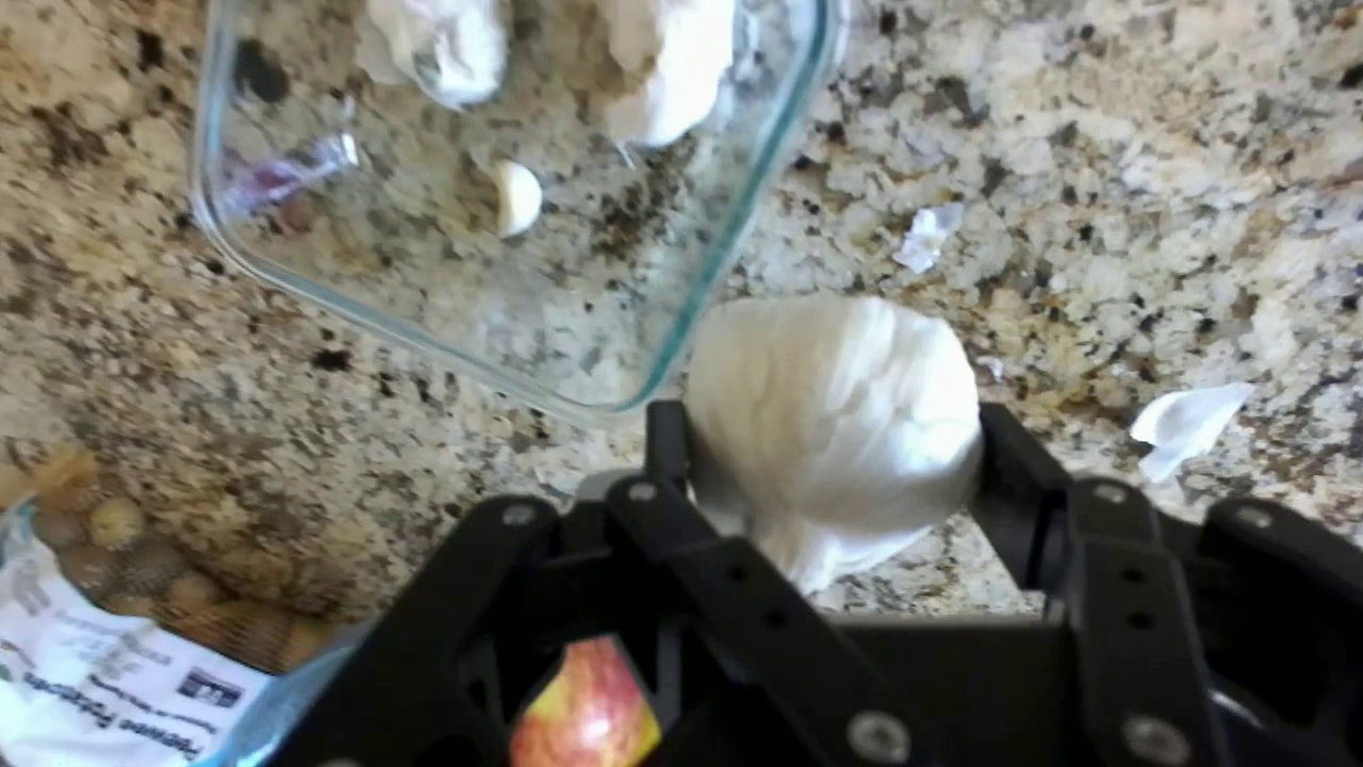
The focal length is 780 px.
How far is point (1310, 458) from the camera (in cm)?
30.5
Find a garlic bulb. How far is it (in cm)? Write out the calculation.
Position in the image: (830, 417)
Edges: (823, 292), (842, 577)
Span in pixels = √((842 - 823)² + (577 - 292)²) = 286 px
Real span ≈ 5.2 cm
Distance from the camera = focal length × real span / span in pixels = 780 × 5.2 / 286 = 14.2 cm
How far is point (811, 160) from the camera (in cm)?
27.8
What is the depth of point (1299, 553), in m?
0.108
